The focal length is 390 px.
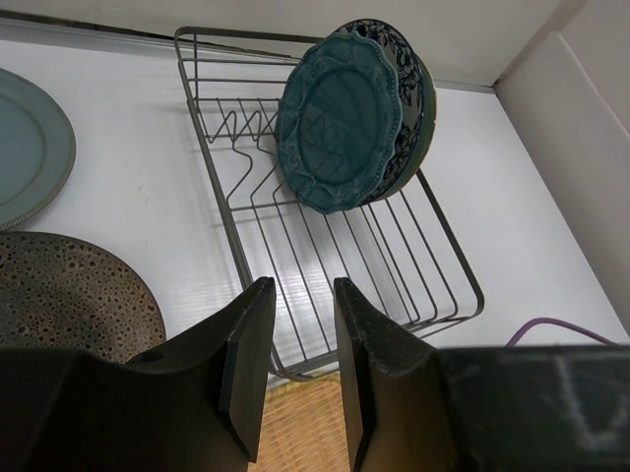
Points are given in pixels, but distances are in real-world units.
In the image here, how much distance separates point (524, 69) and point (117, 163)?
84.8 cm

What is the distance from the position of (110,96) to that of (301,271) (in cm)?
32.7

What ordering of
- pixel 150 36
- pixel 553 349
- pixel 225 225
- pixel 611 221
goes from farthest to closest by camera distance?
pixel 611 221
pixel 150 36
pixel 225 225
pixel 553 349

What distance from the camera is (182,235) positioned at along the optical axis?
439mm

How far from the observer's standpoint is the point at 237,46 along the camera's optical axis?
61.3 centimetres

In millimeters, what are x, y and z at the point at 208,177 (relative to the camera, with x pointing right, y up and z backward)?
(-138, 81, -485)

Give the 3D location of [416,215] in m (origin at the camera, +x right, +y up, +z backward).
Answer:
(0.153, 0.040, -0.596)

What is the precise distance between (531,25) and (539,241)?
0.439 m

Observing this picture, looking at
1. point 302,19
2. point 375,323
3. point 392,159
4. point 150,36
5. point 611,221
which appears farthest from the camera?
point 611,221

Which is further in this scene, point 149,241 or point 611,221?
point 611,221

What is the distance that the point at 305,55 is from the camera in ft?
1.558

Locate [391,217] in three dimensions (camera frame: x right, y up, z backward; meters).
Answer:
(0.109, 0.035, -0.571)

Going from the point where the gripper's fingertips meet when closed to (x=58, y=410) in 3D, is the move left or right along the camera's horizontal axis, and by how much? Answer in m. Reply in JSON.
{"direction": "left", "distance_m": 0.018}

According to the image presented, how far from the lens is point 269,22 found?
59.5 centimetres

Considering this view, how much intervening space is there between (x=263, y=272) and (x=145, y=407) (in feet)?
1.338

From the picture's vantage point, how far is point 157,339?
0.368 meters

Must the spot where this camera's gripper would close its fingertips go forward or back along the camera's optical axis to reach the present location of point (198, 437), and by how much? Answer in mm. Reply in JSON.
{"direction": "back", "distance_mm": 85}

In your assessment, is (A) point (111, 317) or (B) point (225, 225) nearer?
(A) point (111, 317)

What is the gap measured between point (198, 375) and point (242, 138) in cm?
50.6

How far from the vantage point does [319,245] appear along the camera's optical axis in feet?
1.642

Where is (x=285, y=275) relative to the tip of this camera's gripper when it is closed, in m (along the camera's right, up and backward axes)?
(-0.033, -0.025, -0.315)

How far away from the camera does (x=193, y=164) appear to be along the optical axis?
48.5 centimetres

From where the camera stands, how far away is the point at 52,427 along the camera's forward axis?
34 mm

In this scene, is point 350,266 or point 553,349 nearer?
point 553,349

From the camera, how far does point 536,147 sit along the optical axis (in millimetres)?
832

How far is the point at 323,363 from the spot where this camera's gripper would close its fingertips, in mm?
296

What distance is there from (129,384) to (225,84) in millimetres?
588
